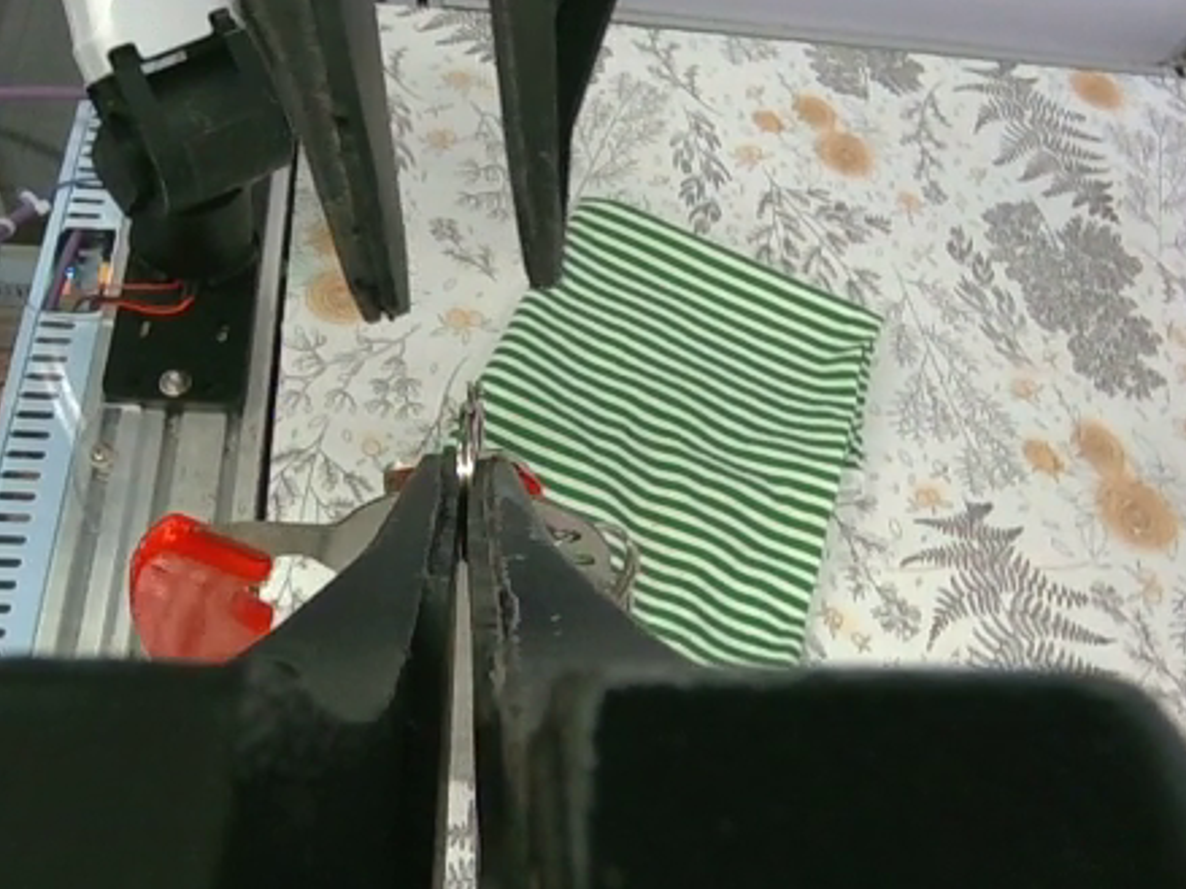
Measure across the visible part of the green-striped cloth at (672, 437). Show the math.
Real size ≈ 18.8 cm
Edge pixels: (493, 360), (833, 507)
Size in pixels = sqrt((833 - 493)^2 + (507 - 360)^2) = 370 px
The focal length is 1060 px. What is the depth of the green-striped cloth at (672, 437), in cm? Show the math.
Depth = focal length * real size / size in pixels = 1060 * 18.8 / 370 = 53.9 cm
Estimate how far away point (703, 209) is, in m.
0.66
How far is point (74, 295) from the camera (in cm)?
56.1
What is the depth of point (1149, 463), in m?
0.59
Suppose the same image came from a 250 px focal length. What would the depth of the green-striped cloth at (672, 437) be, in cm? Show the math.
Depth = focal length * real size / size in pixels = 250 * 18.8 / 370 = 12.7 cm
